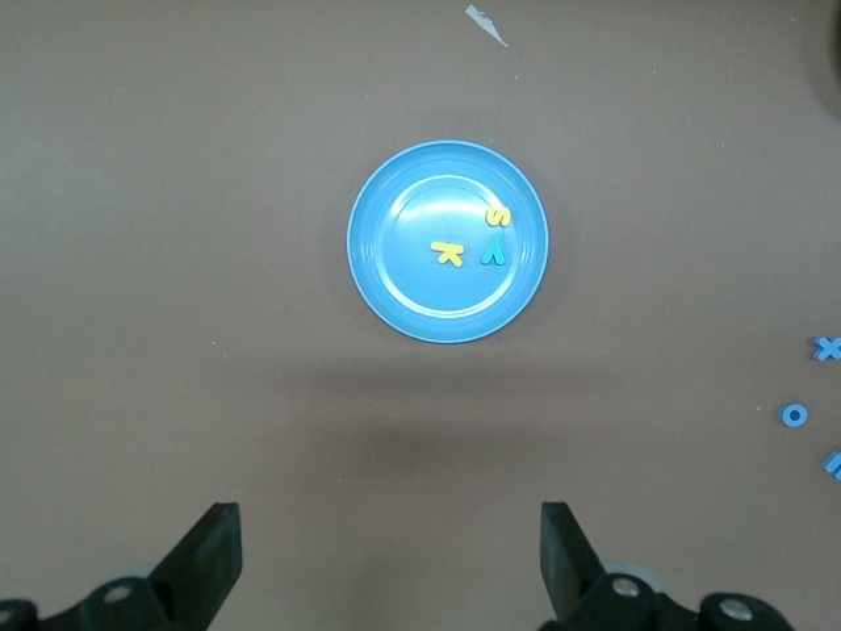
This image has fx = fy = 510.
width of the blue plate?
Roughly 7.7 inches.
Camera distance of the blue plate?
Roughly 20.3 inches.
